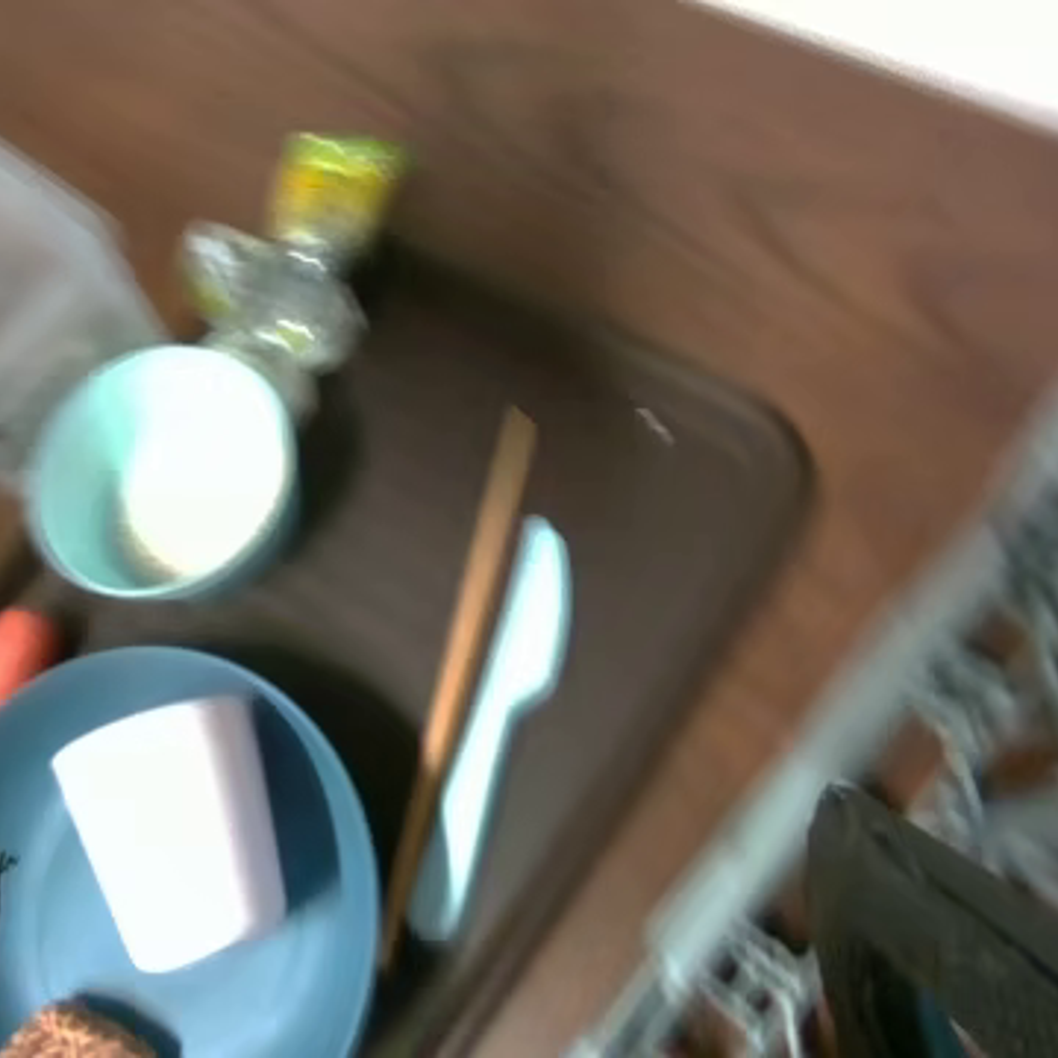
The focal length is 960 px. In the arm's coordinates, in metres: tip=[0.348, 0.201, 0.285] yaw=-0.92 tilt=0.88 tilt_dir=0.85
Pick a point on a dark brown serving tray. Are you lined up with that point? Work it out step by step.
Dark brown serving tray: at (668, 486)
Going straight down, the gripper lands at: (589, 938)
Error right in the image ≈ 0.047 m
Error up in the image ≈ 0.182 m
Image right, in the arm's axes = (cos(yaw), sin(yaw)) = (cos(-0.92), sin(-0.92)) = (0.606, -0.796)
Image up, in the arm's axes = (-sin(yaw), cos(yaw)) = (0.796, 0.606)
Move = error right · image right + error up · image up = 0.047 · (0.606, -0.796) + 0.182 · (0.796, 0.606) = (0.173, 0.073) m
Target = tip + move = (0.348, 0.201) + (0.173, 0.073) = (0.521, 0.274) m
Length of the move = √(0.173² + 0.073²) = 0.188 m
Lined up (within 0.02 m)? 0.188 ≥ 0.02, so no
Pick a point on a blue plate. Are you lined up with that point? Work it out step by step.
Blue plate: at (271, 1000)
Going straight down, the gripper lands at: (589, 938)
Error right in the image ≈ -0.122 m
Error up in the image ≈ -0.023 m
Image right, in the arm's axes = (cos(yaw), sin(yaw)) = (cos(-0.92), sin(-0.92)) = (0.606, -0.796)
Image up, in the arm's axes = (-sin(yaw), cos(yaw)) = (0.796, 0.606)
Move = error right · image right + error up · image up = -0.122 · (0.606, -0.796) + (-0.023) · (0.796, 0.606) = (-0.092, 0.083) m
Target = tip + move = (0.348, 0.201) + (-0.092, 0.083) = (0.256, 0.284) m
Length of the move = √((-0.092)² + 0.083²) = 0.124 m
Lined up (within 0.02 m)? 0.124 ≥ 0.02, so no
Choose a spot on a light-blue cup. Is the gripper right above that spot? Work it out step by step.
Light-blue cup: at (166, 459)
Going straight down, the gripper lands at: (589, 938)
Error right in the image ≈ -0.189 m
Error up in the image ≈ 0.214 m
Image right, in the arm's axes = (cos(yaw), sin(yaw)) = (cos(-0.92), sin(-0.92)) = (0.606, -0.796)
Image up, in the arm's axes = (-sin(yaw), cos(yaw)) = (0.796, 0.606)
Move = error right · image right + error up · image up = -0.189 · (0.606, -0.796) + 0.214 · (0.796, 0.606) = (0.056, 0.280) m
Target = tip + move = (0.348, 0.201) + (0.056, 0.280) = (0.404, 0.481) m
Length of the move = √(0.056² + 0.280²) = 0.286 m
Lined up (within 0.02 m)? 0.286 ≥ 0.02, so no
